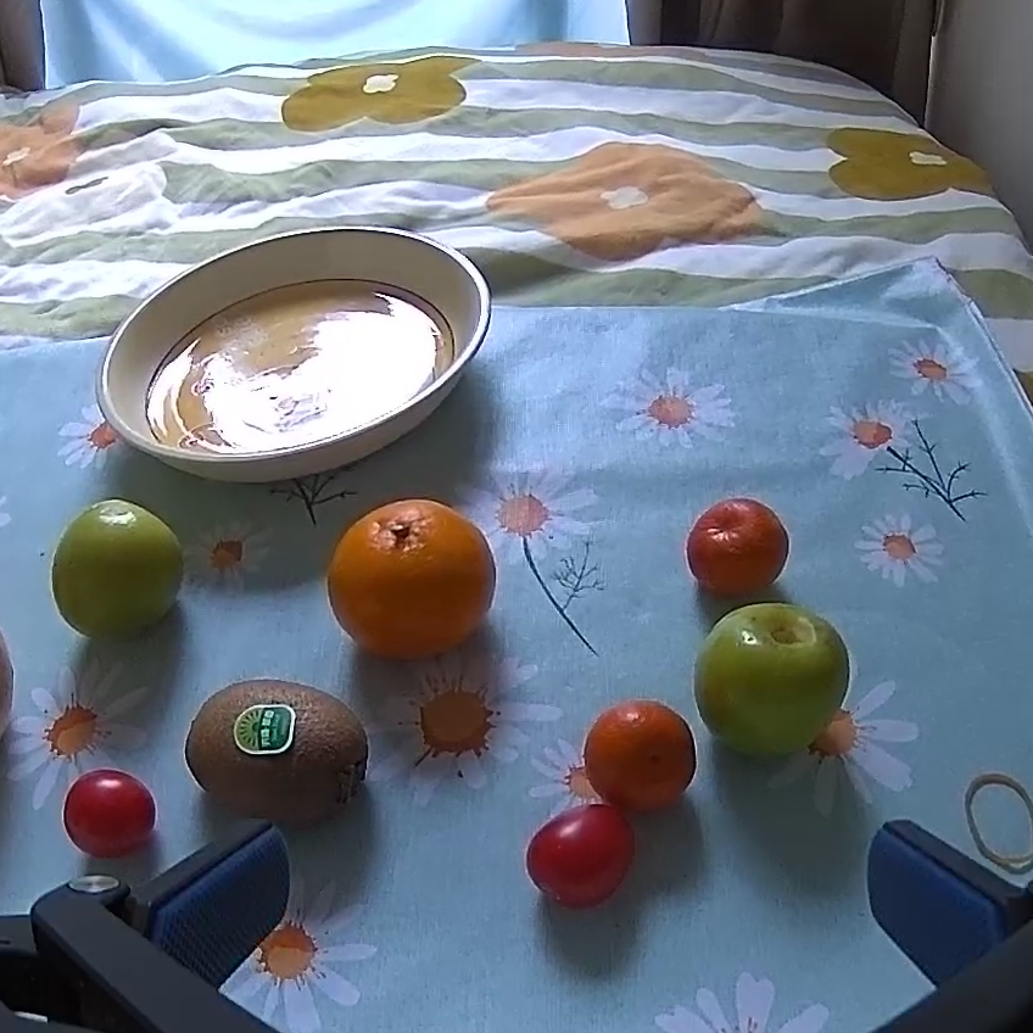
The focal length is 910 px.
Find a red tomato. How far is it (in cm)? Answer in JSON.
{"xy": [581, 856], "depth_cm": 26.9}
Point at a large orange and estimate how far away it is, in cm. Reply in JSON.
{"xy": [414, 578], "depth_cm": 30.8}
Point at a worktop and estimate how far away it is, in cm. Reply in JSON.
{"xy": [807, 411], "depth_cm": 42.6}
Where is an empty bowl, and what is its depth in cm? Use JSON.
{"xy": [123, 375], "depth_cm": 41.0}
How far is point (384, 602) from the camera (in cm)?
30.9
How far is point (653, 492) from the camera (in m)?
0.391
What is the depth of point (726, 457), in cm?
40.6
